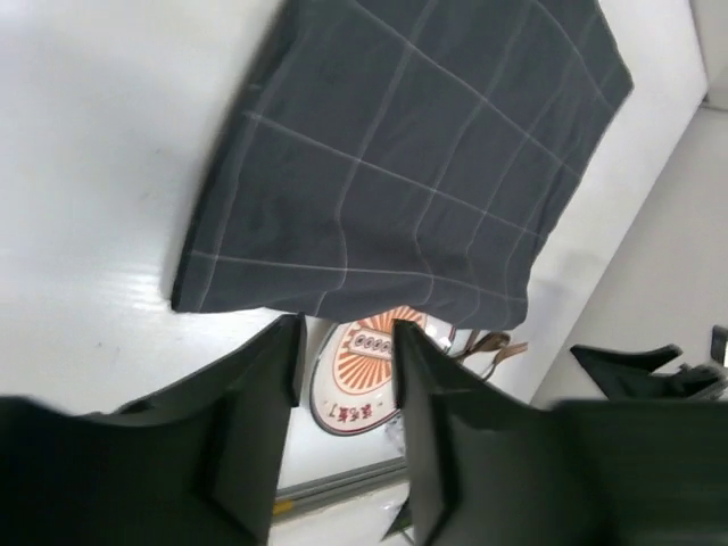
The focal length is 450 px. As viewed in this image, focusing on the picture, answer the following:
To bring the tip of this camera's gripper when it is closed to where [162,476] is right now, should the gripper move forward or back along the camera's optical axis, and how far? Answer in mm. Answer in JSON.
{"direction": "back", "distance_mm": 95}

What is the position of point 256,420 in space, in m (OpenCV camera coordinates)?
(-0.022, 0.030, 0.093)

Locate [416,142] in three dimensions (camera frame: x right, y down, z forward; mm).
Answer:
(43, -109, 361)

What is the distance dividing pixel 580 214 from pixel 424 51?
1.372ft

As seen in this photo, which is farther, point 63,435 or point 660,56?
point 660,56

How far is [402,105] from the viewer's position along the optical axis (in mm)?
334

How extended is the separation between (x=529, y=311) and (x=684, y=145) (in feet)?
1.60

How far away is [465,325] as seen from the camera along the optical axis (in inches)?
20.15

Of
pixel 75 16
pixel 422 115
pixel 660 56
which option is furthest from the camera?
pixel 660 56

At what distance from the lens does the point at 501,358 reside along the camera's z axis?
68.5cm

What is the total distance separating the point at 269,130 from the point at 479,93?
0.656ft

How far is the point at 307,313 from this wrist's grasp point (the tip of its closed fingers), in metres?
0.22

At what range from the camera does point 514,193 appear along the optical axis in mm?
491

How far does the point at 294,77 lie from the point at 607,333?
829mm

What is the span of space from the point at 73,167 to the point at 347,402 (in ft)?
1.09

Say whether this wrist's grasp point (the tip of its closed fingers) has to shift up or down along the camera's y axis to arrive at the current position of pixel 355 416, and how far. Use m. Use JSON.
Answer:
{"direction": "down", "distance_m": 0.132}

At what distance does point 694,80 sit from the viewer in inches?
27.18

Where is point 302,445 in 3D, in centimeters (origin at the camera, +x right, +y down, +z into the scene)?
(-6.4, 17.2, 45.6)

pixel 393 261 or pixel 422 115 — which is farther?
pixel 393 261

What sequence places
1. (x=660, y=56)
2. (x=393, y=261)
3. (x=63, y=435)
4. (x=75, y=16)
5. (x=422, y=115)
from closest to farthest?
(x=63, y=435) → (x=75, y=16) → (x=422, y=115) → (x=393, y=261) → (x=660, y=56)

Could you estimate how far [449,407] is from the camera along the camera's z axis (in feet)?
0.25

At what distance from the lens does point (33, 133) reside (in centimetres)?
20.5

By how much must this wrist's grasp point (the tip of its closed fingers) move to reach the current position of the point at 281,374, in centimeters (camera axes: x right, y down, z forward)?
(-1.6, 0.9, -3.0)

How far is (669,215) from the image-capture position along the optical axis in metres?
0.83

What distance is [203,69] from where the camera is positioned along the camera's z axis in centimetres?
23.8

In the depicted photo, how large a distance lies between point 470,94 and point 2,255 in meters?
0.34

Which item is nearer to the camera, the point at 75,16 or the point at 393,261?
the point at 75,16
